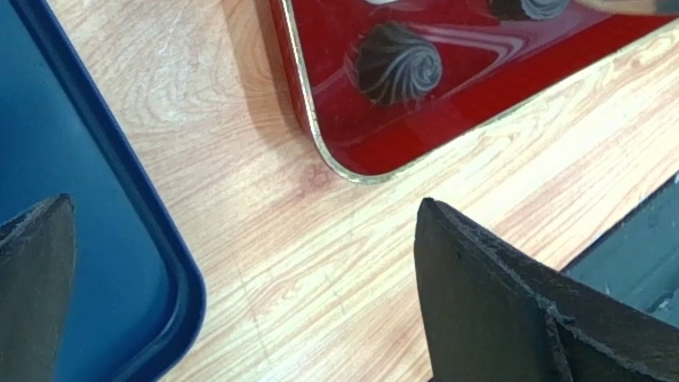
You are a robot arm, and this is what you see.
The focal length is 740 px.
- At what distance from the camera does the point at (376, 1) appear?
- 25.1 centimetres
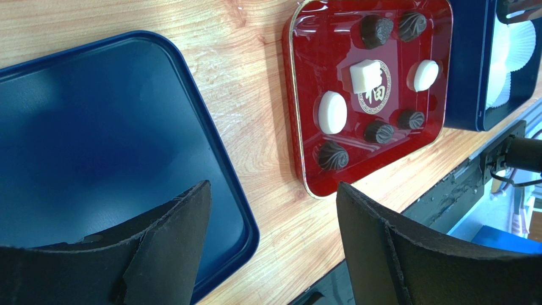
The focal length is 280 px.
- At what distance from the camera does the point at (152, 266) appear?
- 7.8 centimetres
